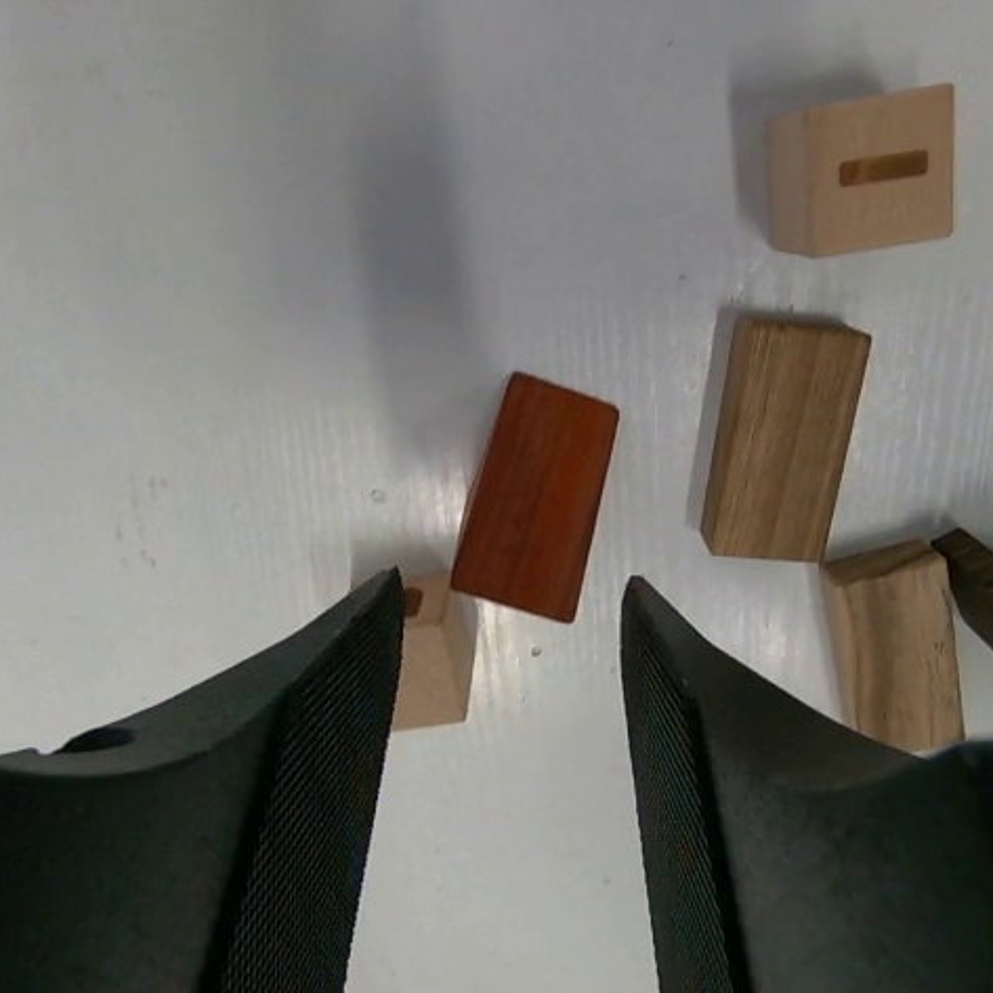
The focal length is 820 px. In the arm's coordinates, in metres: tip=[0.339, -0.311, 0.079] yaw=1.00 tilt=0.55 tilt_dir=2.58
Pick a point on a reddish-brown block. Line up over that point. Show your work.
Reddish-brown block: at (536, 496)
Spot straight below the gripper: (518, 509)
Gap right in the picture ≈ 0.004 m
Gap up in the picture ≈ 0.001 m
Picture right, in the arm's axes = (cos(yaw), sin(yaw)) = (cos(1.00), sin(1.00)) = (0.540, 0.841)
Picture up, in the arm's axes = (-sin(yaw), cos(yaw)) = (-0.841, 0.540)
Move = gap right × picture right + gap up × picture up = 0.004 × (0.540, 0.841) + 0.001 × (-0.841, 0.540) = (0.001, 0.004) m
New position = tip + move = (0.339, -0.311) + (0.001, 0.004) = (0.340, -0.307) m
Distance to move = √(0.001² + 0.004²) = 0.004 m
Lined up to begin with (within 0.02 m)? 0.004 < 0.02, so yes
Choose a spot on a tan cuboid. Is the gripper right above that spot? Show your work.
Tan cuboid: at (784, 437)
Spot straight below the gripper: (518, 509)
Gap right in the picture ≈ 0.063 m
Gap up in the picture ≈ 0.014 m
Picture right, in the arm's axes = (cos(yaw), sin(yaw)) = (cos(1.00), sin(1.00)) = (0.540, 0.841)
Picture up, in the arm's axes = (-sin(yaw), cos(yaw)) = (-0.841, 0.540)
Move = gap right × picture right + gap up × picture up = 0.063 × (0.540, 0.841) + 0.014 × (-0.841, 0.540) = (0.022, 0.061) m
New position = tip + move = (0.339, -0.311) + (0.022, 0.061) = (0.361, -0.250) m
Distance to move = √(0.022² + 0.061²) = 0.065 m
Lined up (within 0.02 m)? 0.065 ≥ 0.02, so no
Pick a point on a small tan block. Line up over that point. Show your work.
Small tan block: at (431, 647)
Spot straight below the gripper: (518, 509)
Gap right in the picture ≈ -0.021 m
Gap up in the picture ≈ -0.035 m
Picture right, in the arm's axes = (cos(yaw), sin(yaw)) = (cos(1.00), sin(1.00)) = (0.540, 0.841)
Picture up, in the arm's axes = (-sin(yaw), cos(yaw)) = (-0.841, 0.540)
Move = gap right × picture right + gap up × picture up = -0.021 × (0.540, 0.841) + (-0.035) × (-0.841, 0.540) = (0.018, -0.037) m
New position = tip + move = (0.339, -0.311) + (0.018, -0.037) = (0.357, -0.348) m
Distance to move = √(0.018² + (-0.037)²) = 0.041 m
Lined up to begin with (within 0.02 m)? 0.041 ≥ 0.02, so no
